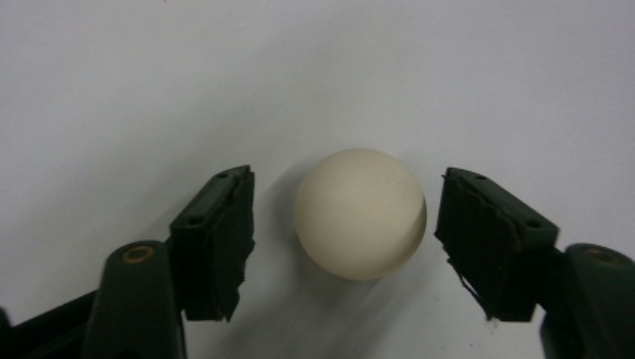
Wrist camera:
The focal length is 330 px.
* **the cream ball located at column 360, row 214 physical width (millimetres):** 37
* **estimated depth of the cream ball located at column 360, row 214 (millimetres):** 84
